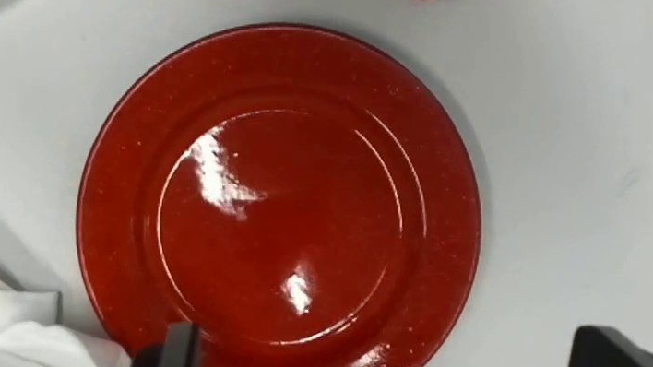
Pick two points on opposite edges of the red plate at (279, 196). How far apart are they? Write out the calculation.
Physical span ≈ 25.5 cm
Opposite edges: (123, 98), (439, 345)
Span in pixels = √((439 − 123)² + (345 − 98)²) = 401 px
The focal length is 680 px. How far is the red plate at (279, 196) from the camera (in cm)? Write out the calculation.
Depth = focal length × physical span / span in pixels = 680 × 25.5 / 401 = 43.2 cm
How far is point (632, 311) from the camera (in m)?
0.450
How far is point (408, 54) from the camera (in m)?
0.435
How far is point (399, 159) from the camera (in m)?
0.432
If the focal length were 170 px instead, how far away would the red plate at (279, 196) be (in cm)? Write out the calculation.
Depth = focal length × physical span / span in pixels = 170 × 25.5 / 401 = 10.8 cm
